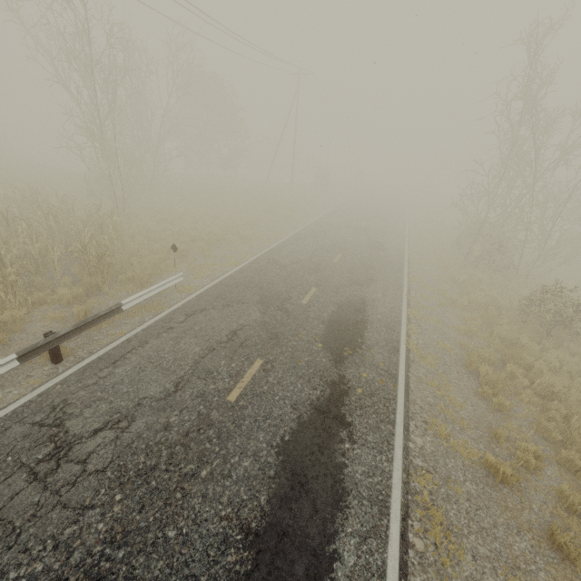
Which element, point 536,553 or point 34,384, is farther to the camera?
point 34,384

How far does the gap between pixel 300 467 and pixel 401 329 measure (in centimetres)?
653

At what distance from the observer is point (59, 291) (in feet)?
28.9

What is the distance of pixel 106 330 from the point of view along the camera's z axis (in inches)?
325

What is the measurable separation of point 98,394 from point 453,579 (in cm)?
706

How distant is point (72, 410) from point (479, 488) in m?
8.13

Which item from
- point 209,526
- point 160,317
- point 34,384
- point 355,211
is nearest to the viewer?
point 209,526

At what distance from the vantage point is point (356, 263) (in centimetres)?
1534

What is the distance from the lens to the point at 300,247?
54.3 feet

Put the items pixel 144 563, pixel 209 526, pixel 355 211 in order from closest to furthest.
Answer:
1. pixel 144 563
2. pixel 209 526
3. pixel 355 211

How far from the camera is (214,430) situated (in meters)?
5.67

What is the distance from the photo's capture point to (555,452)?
22.3 ft

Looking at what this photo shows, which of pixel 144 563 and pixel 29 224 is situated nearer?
pixel 144 563

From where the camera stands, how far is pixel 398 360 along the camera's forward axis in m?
8.66

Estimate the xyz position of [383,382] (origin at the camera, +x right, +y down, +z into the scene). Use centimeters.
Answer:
(246, 243, 767)

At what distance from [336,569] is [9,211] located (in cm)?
2232

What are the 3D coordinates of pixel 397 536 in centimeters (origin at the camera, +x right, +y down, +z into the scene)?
(170, 393, 463)

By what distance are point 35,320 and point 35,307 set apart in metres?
0.75

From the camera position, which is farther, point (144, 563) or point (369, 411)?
point (369, 411)

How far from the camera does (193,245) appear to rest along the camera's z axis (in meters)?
14.7

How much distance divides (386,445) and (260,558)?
125 inches

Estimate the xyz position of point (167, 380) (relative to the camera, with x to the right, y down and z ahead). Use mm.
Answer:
(-2809, 2062, 6633)

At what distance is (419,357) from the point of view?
9.08m
